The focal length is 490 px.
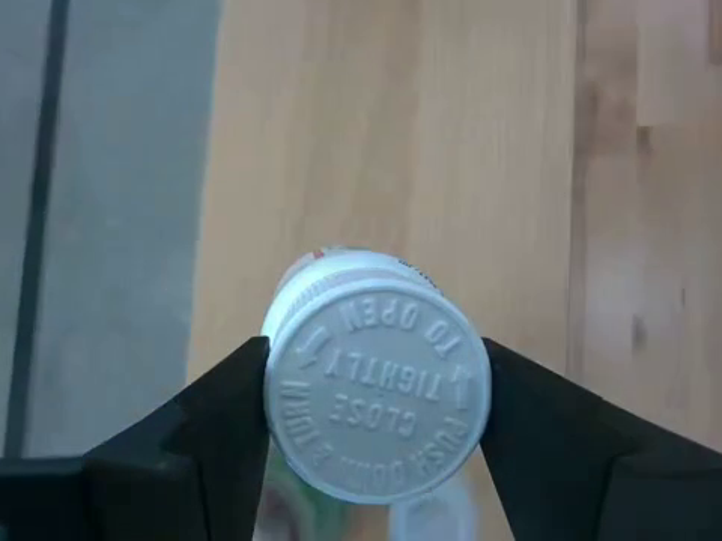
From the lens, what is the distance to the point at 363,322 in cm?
9.5

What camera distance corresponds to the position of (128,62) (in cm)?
116.1

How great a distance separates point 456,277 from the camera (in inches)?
9.55

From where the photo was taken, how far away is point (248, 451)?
82 mm

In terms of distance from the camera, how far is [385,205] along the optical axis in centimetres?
25.3

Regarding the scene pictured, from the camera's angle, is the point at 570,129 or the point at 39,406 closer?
the point at 570,129

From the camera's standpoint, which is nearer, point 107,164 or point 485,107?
point 485,107

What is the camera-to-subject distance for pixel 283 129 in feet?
0.879

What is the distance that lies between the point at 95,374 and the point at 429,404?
122.6cm

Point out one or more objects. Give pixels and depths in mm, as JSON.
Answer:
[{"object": "white embossed screw cap", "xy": [378, 398], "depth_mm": 97}]

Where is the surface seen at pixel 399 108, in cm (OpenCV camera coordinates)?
(2.0, -8.4, 25.7)

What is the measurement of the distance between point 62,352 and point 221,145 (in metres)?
1.112

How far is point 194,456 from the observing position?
0.197 feet

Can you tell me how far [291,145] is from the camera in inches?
10.46

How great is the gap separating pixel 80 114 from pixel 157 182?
11.50 inches

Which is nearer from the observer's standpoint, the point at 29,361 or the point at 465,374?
the point at 465,374

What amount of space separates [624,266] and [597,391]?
9.3 cm

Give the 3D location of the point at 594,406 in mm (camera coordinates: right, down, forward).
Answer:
(35, 20, 75)
